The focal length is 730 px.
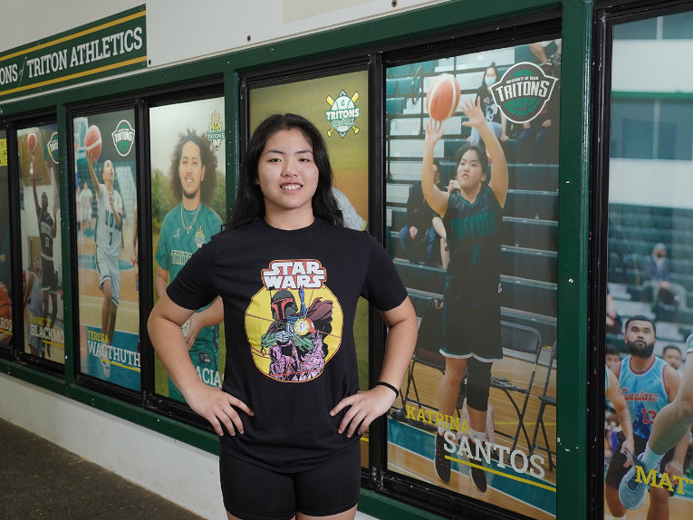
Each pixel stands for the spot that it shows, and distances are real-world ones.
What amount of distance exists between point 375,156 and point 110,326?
7.54 ft

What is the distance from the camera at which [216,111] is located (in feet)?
11.6

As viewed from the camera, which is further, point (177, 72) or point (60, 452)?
point (60, 452)

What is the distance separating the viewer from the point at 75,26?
435cm

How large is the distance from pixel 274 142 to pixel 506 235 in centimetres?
95

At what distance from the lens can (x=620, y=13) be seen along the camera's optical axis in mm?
2057

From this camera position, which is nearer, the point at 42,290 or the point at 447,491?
the point at 447,491

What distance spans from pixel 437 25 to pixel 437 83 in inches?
8.1

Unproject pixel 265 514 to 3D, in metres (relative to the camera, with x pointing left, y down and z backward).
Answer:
(0.19, 0.60, -1.73)

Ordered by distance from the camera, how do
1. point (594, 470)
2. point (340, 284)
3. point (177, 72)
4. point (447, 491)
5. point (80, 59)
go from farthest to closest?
point (80, 59), point (177, 72), point (447, 491), point (594, 470), point (340, 284)

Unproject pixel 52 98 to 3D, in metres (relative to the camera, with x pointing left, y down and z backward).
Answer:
(1.85, -1.02, -4.60)

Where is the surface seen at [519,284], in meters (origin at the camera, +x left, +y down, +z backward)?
(-0.57, 0.08, -2.39)

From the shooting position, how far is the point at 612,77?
2.09 meters

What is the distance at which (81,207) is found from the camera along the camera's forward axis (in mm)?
4503

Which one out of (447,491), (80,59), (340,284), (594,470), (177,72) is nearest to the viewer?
(340,284)

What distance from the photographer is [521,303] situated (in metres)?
2.39

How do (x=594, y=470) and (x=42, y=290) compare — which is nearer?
(x=594, y=470)

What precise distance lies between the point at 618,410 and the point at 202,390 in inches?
47.7

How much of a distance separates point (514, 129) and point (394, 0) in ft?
2.18

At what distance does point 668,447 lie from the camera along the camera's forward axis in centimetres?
204

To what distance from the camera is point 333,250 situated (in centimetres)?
179

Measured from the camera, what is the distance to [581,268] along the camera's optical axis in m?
2.14

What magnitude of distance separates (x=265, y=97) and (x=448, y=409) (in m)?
1.56
